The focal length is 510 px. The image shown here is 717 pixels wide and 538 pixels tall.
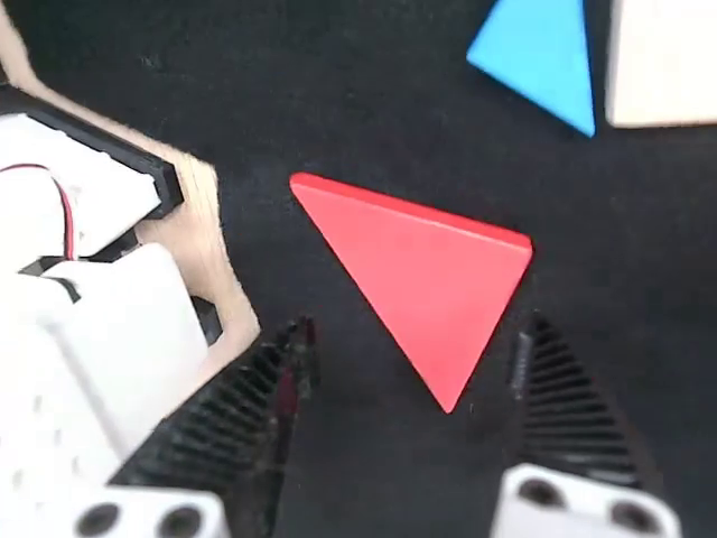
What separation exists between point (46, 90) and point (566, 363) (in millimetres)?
167

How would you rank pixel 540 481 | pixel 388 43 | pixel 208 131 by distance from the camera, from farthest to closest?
pixel 208 131
pixel 388 43
pixel 540 481

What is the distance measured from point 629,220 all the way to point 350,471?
0.146m

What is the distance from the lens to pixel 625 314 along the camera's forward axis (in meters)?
0.151

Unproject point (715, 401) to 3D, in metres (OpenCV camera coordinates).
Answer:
(0.114, 0.044, 0.160)

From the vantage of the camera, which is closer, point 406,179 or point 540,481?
point 540,481

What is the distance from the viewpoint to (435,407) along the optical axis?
186 mm

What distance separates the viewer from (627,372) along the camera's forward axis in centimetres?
16.1

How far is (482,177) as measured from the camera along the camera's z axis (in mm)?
139

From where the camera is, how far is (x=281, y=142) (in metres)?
0.147

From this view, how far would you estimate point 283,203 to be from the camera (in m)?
0.156

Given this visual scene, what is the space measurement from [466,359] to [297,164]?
83mm

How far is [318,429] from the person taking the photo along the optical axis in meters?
0.205

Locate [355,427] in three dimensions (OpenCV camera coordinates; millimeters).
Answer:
(1, 65, 200)

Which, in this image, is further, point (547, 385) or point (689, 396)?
point (689, 396)

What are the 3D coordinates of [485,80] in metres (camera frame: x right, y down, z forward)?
(0.033, -0.045, 0.127)

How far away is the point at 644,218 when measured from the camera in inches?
5.34

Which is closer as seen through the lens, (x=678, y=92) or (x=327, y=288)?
(x=678, y=92)

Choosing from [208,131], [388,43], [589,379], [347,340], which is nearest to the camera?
[589,379]

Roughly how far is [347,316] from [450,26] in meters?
0.094

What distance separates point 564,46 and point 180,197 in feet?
0.394

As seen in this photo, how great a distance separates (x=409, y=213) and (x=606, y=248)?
55mm

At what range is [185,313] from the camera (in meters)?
0.167
